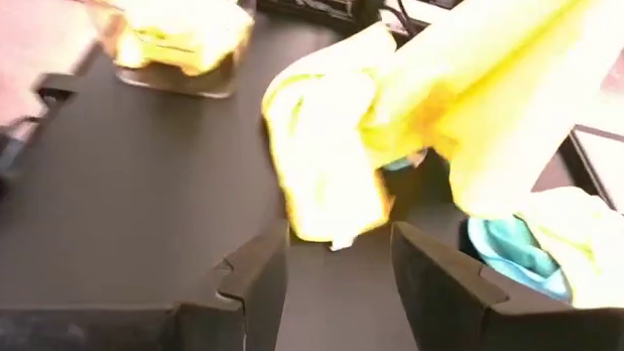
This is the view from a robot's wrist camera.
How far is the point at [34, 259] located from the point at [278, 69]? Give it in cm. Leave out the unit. 35.9
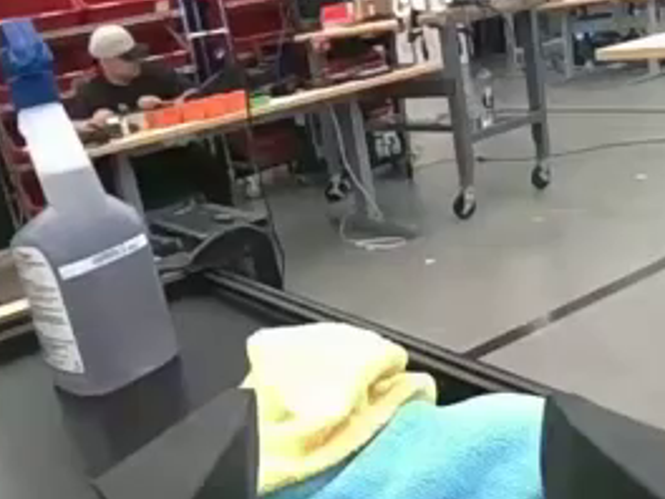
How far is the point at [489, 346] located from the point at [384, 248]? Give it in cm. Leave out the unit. 125.5
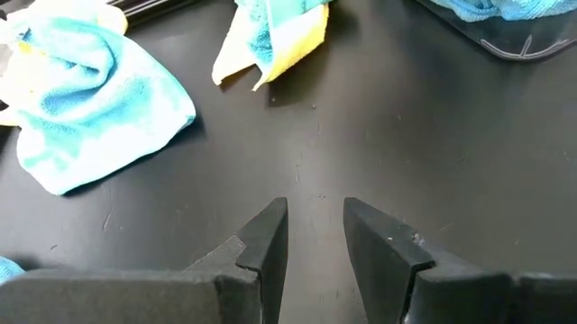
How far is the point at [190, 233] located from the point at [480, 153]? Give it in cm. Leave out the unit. 23.1
